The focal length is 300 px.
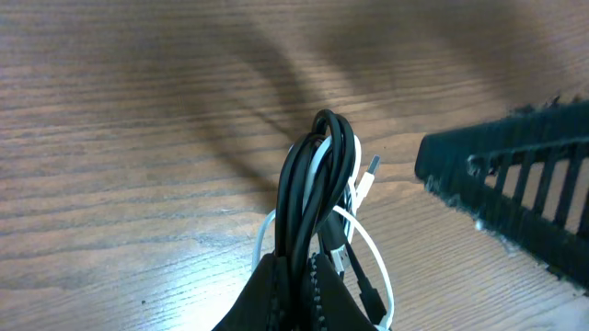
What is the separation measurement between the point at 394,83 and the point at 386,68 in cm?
1.4

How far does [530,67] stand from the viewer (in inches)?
12.07

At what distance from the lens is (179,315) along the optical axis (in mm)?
198

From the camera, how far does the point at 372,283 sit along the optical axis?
0.245 metres

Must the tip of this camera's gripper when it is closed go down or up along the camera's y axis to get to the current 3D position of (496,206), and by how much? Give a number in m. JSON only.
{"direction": "up", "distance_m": 0.023}

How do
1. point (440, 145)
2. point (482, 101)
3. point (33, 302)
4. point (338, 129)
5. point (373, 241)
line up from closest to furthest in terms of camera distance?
point (440, 145), point (338, 129), point (33, 302), point (373, 241), point (482, 101)

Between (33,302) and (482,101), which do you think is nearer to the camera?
(33,302)

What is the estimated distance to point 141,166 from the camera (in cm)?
19.2

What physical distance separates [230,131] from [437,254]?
208 mm

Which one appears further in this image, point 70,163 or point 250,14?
point 250,14

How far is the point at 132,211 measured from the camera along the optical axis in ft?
0.623

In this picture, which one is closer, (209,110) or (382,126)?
(209,110)

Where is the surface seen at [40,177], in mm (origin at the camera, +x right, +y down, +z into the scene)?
(-152, 7, 175)

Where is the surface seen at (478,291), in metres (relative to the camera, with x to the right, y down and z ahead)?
(0.172, 0.120, 0.281)

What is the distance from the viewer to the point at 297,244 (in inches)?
3.51

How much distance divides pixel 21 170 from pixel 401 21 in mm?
294

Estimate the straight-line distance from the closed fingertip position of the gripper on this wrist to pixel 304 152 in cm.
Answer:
4.3

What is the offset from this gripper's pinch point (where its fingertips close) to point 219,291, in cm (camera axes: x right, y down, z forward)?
(-5.3, 5.4, 11.1)

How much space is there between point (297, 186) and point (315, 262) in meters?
0.027

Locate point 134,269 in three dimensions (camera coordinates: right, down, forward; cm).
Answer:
(-10.4, 6.7, 19.0)

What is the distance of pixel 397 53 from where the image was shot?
10.04 inches

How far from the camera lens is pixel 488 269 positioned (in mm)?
285

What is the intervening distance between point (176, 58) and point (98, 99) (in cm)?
5.5

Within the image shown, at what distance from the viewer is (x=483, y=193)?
8.3 cm

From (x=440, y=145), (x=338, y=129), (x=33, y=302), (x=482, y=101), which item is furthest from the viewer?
(x=482, y=101)

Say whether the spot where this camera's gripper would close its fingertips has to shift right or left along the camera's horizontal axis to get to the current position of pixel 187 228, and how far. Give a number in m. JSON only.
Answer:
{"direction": "left", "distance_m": 0.073}

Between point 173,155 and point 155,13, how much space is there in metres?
0.095
